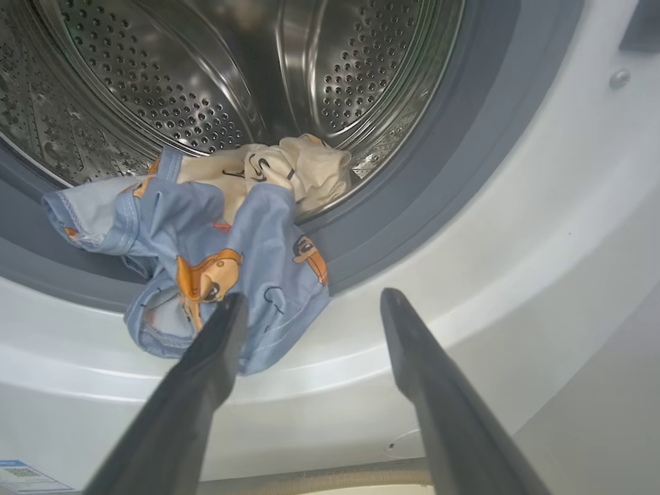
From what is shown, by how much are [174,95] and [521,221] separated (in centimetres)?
43.1

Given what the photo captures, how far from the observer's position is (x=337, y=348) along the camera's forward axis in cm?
23.8

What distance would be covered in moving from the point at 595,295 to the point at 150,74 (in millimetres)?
501

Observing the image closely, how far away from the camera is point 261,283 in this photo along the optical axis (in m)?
0.157

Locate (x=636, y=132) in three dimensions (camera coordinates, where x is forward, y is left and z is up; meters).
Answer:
(0.149, -0.139, 0.052)

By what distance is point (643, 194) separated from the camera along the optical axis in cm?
15.9

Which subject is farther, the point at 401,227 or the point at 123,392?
the point at 123,392

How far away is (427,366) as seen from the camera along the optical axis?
7.5 centimetres

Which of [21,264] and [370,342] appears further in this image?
[370,342]

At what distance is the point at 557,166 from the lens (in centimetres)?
16.2

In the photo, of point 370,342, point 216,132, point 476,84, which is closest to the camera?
point 476,84

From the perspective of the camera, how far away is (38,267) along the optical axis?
0.172 metres

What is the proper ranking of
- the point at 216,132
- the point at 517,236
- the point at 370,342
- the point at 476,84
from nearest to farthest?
the point at 476,84 < the point at 517,236 < the point at 370,342 < the point at 216,132

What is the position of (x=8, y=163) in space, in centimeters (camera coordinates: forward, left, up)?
(19.5, 20.0, 5.2)

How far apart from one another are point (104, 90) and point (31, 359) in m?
0.346

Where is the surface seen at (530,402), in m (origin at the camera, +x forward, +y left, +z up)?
(0.314, -0.185, -0.143)

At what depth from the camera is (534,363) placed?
0.849 ft

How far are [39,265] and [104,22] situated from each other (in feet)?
1.163

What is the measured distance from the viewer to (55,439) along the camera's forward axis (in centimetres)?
25.6

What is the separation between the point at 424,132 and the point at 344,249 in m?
0.075

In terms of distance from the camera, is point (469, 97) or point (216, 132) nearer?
point (469, 97)

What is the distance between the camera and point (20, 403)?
0.216 meters

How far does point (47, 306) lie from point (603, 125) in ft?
0.993
